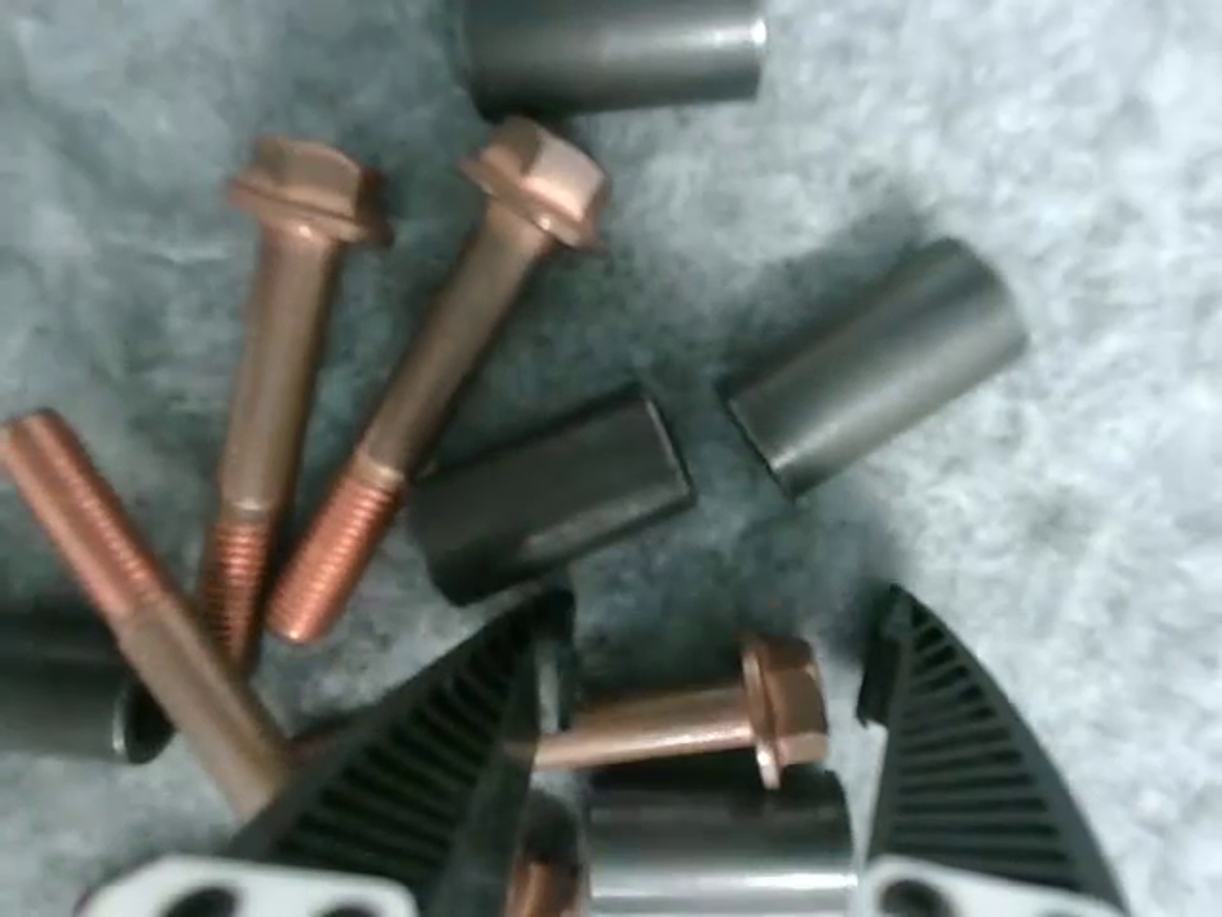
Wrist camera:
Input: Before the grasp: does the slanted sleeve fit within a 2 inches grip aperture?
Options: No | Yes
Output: Yes
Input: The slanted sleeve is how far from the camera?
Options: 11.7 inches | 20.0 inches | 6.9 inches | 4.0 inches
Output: 4.0 inches
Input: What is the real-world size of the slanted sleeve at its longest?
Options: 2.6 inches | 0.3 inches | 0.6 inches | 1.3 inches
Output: 1.3 inches
